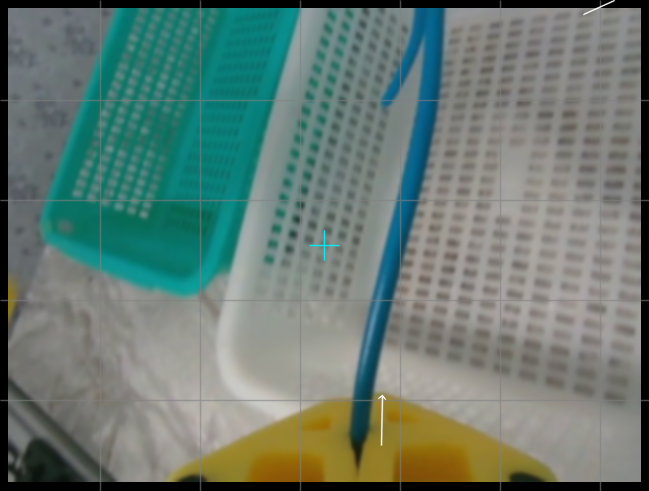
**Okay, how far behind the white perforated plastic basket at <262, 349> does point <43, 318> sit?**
Around 13.1 in.

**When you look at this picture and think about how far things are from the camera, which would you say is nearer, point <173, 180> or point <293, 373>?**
Point <293, 373>.

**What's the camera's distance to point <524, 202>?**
Around 12.3 in.

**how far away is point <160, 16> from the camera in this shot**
Around 20.3 in.

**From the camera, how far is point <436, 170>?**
Around 14.0 in.

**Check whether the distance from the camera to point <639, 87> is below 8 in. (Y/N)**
N.

